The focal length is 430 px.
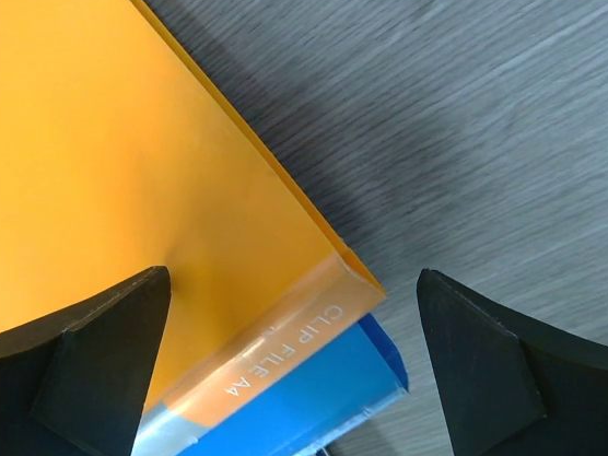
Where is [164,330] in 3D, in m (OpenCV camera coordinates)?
(-0.049, 0.036, 0.148)

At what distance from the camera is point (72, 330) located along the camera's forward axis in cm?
8.9

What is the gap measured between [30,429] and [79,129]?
0.113 meters

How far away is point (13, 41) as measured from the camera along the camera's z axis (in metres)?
0.162

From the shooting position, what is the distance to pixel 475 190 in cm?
16.3

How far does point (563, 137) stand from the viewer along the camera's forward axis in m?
0.150

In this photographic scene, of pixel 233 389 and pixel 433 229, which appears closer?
pixel 233 389

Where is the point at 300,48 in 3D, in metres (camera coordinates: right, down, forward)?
(-0.002, -0.068, 0.161)

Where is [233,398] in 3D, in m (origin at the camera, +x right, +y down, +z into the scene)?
(-0.025, 0.060, 0.150)

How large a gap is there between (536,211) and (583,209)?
0.016 m

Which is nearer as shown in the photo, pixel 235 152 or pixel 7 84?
pixel 235 152

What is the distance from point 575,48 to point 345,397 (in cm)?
13.8

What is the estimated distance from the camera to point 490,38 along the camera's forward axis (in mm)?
145

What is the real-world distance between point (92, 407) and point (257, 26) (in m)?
0.138

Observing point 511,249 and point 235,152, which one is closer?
point 235,152

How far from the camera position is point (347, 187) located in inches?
6.89

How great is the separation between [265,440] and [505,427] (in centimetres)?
9.0

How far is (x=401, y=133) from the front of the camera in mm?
163

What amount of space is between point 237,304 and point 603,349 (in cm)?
9.6

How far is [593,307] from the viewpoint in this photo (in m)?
0.167

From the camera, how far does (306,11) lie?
0.156m
